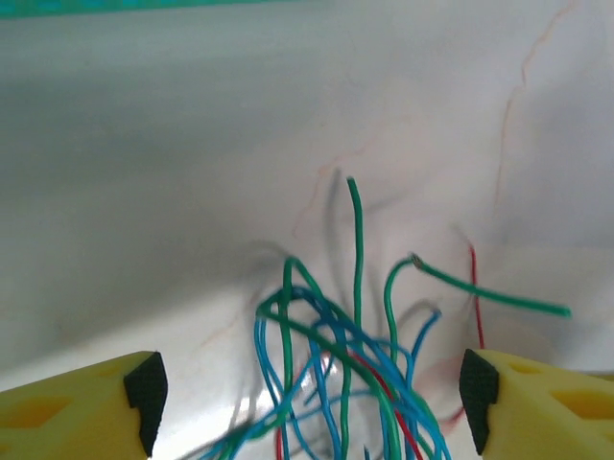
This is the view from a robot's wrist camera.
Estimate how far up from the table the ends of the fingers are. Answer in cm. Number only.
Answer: 5.7
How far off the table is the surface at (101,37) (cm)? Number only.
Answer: 0.0
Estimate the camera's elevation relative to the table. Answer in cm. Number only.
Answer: 14.1
